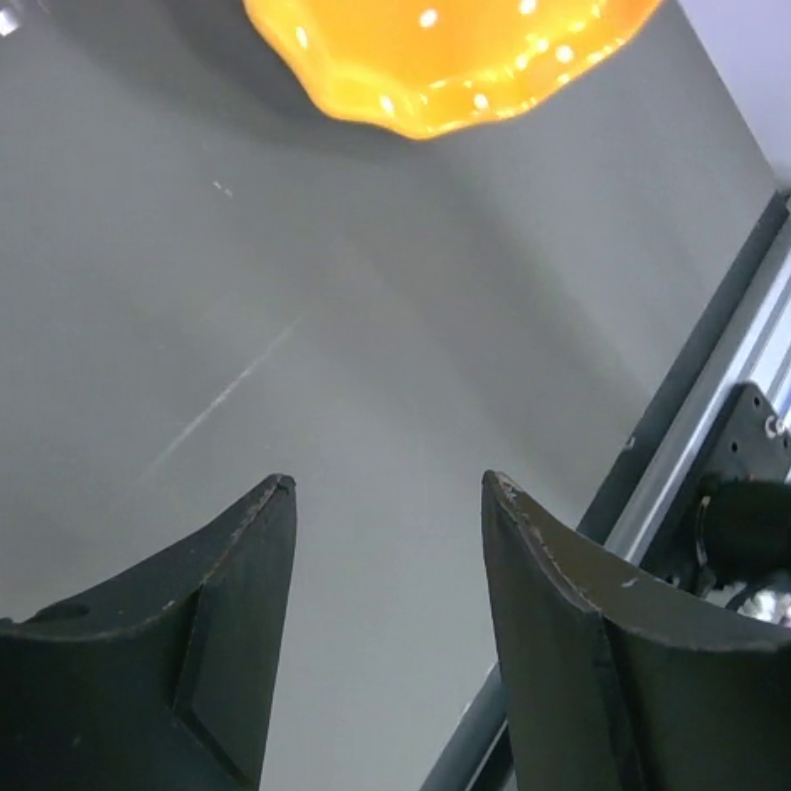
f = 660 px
Depth estimate for the orange plate at (450,58), please. A rough figure will do. Reply in plain English. From where the picture was taken, the orange plate at (450,58) is about 265 millimetres away.
Relative to the gripper, how far over to the left or right is the orange plate at (450,58)? A rough figure will do. Reply in plain English. The lateral move that lines the hand up with the orange plate at (450,58) is 25 millimetres to the right.
